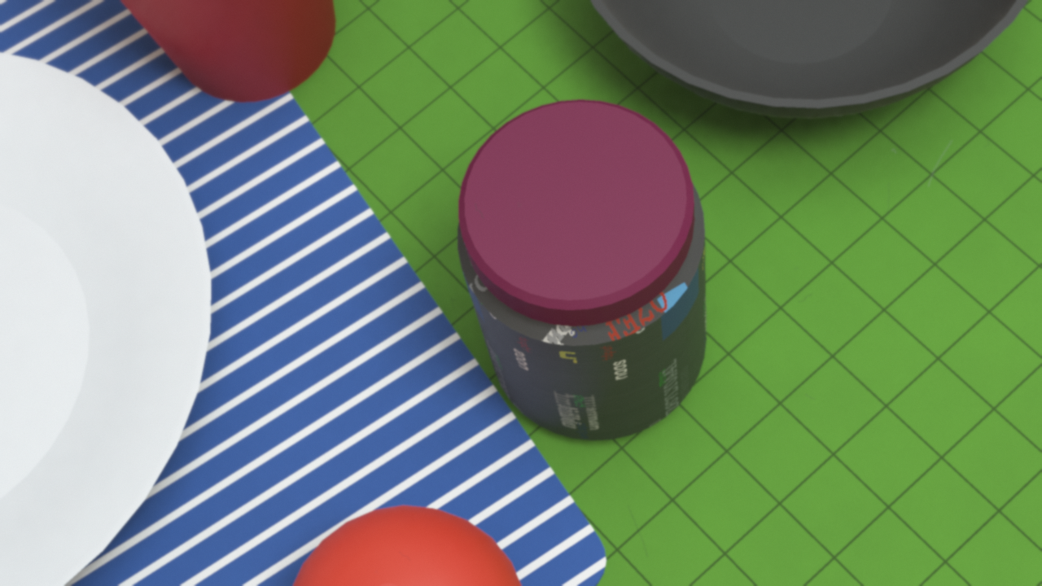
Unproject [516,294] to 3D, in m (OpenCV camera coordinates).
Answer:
(-0.001, 0.000, 0.452)

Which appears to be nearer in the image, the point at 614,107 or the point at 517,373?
the point at 614,107

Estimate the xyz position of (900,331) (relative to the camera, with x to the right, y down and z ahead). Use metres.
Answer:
(0.123, 0.012, 0.546)

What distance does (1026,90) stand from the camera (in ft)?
1.894

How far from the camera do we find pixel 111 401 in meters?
0.554

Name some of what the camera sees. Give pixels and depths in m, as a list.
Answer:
- jar (586, 267): 0.451 m

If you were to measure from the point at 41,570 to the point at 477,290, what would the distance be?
0.549 ft

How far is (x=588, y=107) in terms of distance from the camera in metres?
0.471

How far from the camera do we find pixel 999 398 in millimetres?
534

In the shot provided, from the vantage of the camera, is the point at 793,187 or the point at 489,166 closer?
the point at 489,166

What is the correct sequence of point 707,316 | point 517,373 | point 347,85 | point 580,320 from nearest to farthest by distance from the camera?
point 580,320 < point 517,373 < point 707,316 < point 347,85

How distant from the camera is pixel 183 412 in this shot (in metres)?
0.533

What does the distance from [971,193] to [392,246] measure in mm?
195

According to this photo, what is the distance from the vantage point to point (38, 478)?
21.62 inches

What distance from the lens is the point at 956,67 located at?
522 mm

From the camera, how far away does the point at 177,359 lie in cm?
54.5

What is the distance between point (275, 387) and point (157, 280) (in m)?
0.053

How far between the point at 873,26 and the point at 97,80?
0.279m
